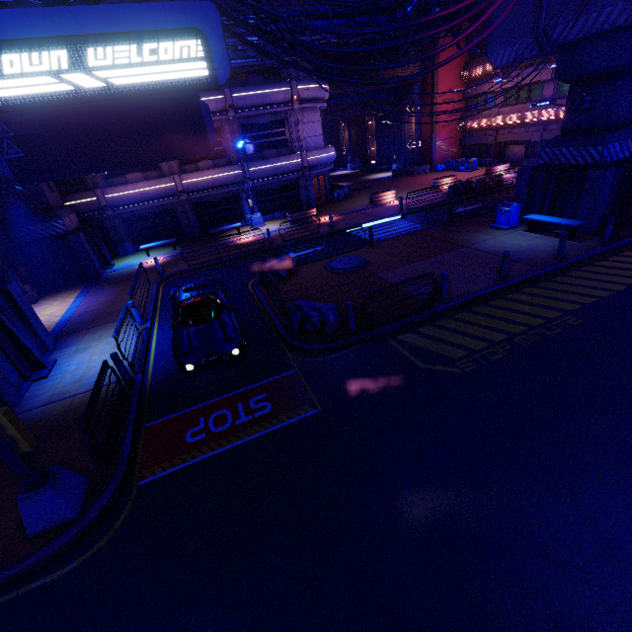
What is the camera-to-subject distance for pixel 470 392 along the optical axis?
752 centimetres

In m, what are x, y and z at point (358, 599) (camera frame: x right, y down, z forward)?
(0.61, 4.04, 4.50)

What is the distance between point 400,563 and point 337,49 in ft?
33.1

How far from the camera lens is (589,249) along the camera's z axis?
1291 cm

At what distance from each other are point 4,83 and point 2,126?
0.47 meters

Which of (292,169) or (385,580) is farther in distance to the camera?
(292,169)

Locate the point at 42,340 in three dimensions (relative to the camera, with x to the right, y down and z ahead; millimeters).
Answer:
(-10112, 896, 11703)

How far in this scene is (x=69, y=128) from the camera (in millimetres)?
3961

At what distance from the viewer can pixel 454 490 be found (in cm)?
562

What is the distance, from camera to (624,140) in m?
13.4

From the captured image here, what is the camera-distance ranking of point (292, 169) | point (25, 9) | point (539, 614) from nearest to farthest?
1. point (25, 9)
2. point (539, 614)
3. point (292, 169)

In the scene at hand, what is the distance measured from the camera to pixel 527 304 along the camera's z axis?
10406mm

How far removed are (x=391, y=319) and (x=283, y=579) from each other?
7.41 meters

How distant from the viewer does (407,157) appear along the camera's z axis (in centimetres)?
3988

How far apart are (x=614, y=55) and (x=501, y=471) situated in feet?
53.2

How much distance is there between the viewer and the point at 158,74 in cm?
410

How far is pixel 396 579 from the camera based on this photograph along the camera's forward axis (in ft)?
15.2

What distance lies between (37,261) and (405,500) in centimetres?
2295

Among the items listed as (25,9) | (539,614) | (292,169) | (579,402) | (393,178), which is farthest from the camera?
(393,178)

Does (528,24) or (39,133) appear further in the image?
(528,24)

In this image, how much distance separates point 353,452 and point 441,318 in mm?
5847

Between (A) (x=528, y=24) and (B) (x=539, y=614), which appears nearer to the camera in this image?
(B) (x=539, y=614)

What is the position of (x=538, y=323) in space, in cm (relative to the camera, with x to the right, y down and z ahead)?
(666, 22, 945)
